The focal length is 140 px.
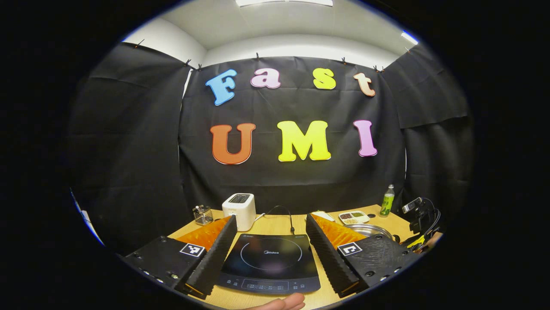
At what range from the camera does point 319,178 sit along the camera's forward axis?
827 millimetres

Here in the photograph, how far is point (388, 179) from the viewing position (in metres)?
0.706

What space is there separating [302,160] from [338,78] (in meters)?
0.863

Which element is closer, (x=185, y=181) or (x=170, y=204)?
(x=170, y=204)

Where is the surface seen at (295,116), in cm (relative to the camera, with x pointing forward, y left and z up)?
(88.3, -14.6, 30.9)

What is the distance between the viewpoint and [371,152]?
0.781 metres

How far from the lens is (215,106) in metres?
0.863

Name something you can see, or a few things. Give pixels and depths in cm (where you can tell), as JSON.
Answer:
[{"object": "white toaster", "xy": [239, 209], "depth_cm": 51.5}, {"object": "black induction cooktop", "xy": [270, 262]}, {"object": "wire basket", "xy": [203, 214]}]

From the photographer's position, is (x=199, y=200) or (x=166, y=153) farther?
(x=199, y=200)

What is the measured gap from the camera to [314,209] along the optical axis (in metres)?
0.810

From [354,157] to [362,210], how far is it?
0.394 m

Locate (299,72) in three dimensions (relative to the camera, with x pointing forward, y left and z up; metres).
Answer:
(0.899, -0.204, 0.764)

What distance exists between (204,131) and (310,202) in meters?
0.884

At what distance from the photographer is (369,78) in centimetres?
87.0

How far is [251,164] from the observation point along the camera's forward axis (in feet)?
2.782

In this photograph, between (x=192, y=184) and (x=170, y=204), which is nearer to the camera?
(x=170, y=204)

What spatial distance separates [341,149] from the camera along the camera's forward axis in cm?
83.1

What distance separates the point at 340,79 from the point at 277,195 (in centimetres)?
116.3
